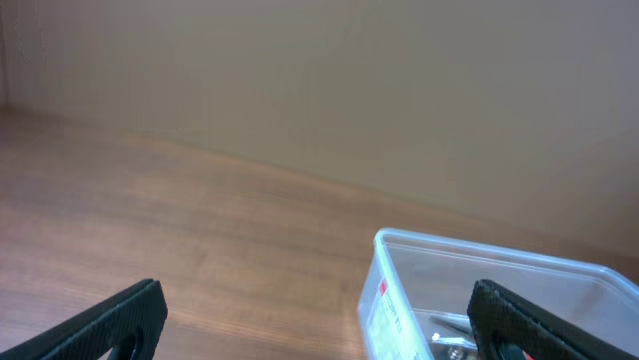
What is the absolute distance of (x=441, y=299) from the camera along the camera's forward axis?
37.9 cm

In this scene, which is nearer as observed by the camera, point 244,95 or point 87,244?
point 87,244

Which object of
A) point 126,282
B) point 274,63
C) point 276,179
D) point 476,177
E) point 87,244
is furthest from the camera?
point 476,177

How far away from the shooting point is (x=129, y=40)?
0.544 metres

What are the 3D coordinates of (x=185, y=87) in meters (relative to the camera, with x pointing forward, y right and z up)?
(0.576, -0.243, 0.167)

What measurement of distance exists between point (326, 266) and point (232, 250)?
4.73 inches

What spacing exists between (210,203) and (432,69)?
42.6cm

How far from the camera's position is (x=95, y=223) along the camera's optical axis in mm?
374

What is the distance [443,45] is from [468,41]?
0.041 metres

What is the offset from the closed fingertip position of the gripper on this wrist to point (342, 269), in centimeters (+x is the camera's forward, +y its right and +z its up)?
(32.1, 2.9, -7.9)

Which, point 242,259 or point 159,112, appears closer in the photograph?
point 242,259

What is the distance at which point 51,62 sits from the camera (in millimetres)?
563

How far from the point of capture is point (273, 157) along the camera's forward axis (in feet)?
2.075

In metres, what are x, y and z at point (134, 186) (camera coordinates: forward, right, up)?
(0.461, -0.267, -0.008)

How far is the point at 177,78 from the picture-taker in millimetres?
569

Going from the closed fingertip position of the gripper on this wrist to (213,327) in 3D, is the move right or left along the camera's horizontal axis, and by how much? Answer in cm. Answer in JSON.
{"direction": "left", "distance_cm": 9.8}

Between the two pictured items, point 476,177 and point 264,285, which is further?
point 476,177

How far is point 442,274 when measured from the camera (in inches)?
14.20

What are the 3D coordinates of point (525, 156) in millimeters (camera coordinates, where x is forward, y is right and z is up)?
(620, 394, 48)

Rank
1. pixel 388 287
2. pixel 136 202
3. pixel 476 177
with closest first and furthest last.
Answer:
pixel 388 287 < pixel 136 202 < pixel 476 177

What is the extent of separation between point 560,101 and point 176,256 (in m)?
0.666

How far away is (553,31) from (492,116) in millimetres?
157

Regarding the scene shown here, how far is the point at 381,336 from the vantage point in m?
0.279

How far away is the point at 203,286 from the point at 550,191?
0.674 metres

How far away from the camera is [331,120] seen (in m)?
0.597

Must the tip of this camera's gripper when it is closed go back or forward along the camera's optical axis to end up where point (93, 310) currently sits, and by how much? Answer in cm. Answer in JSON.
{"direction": "back", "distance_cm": 2.3}

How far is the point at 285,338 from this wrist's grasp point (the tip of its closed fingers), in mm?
240
